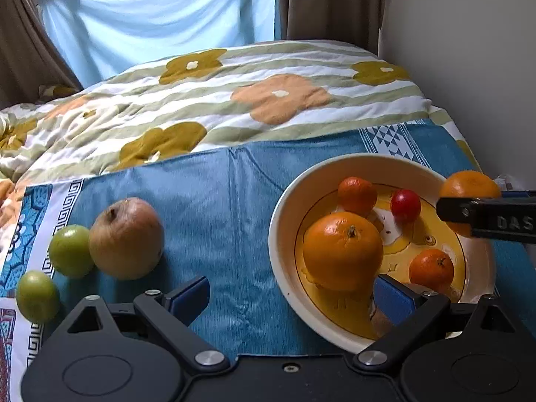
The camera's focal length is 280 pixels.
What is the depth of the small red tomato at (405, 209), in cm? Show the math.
Actual size ≈ 3.2 cm
Endpoints: (405, 189), (405, 223)
Apparent size = 223 − 189 = 34 px
Distance from the camera = focal length × actual size / apparent size = 280 × 3.2 / 34 = 26.4 cm
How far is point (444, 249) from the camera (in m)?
0.237
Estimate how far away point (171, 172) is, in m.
0.315
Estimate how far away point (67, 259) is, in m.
0.198
